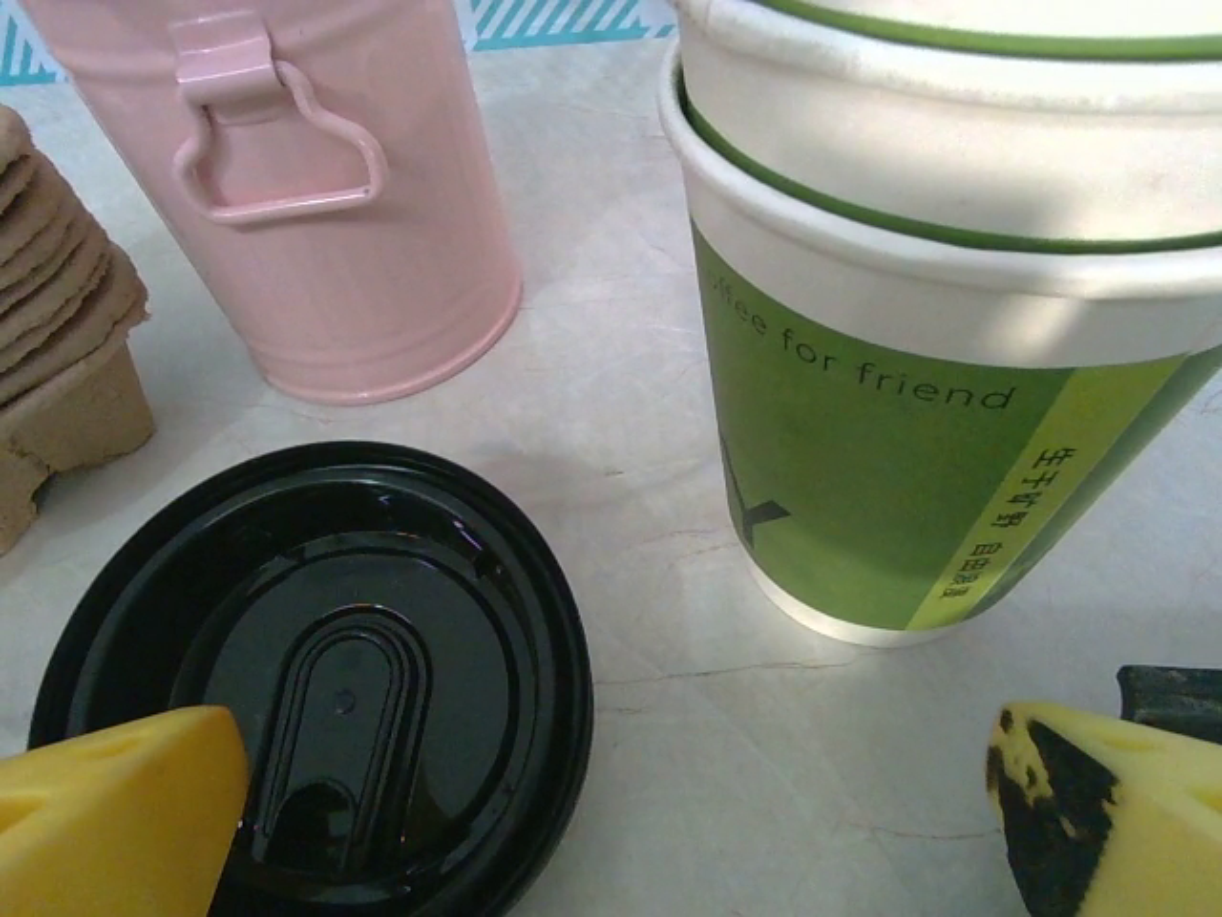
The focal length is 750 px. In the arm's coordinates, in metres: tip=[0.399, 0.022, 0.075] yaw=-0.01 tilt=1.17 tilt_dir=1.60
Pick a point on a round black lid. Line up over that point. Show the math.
Round black lid: pixel (358, 597)
Spot straight below the gripper: (642, 862)
Error right in the picture ~ -0.052 m
Error up in the picture ~ 0.041 m
Picture right, in the arm's axes = (cos(yaw), sin(yaw)) = (cos(-0.01), sin(-0.01)) = (1.000, -0.010)
Picture up, in the arm's axes = (-sin(yaw), cos(yaw)) = (0.010, 1.000)
Move = error right * picture right + error up * picture up = -0.052 * (1.000, -0.010) + 0.041 * (0.010, 1.000) = (-0.052, 0.042) m
New position = tip + move = (0.399, 0.022) + (-0.052, 0.042) = (0.347, 0.064) m
Distance to move = sqrt((-0.052)**2 + 0.042**2) = 0.067 m
Lined up to begin with (within 0.02 m)? 0.067 >= 0.02, so no
